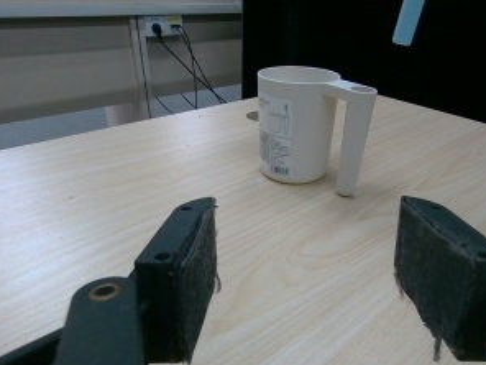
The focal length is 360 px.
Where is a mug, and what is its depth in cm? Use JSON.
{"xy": [293, 124], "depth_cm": 31.1}
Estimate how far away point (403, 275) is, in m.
0.099
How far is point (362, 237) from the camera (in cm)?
28.1
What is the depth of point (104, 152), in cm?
39.6
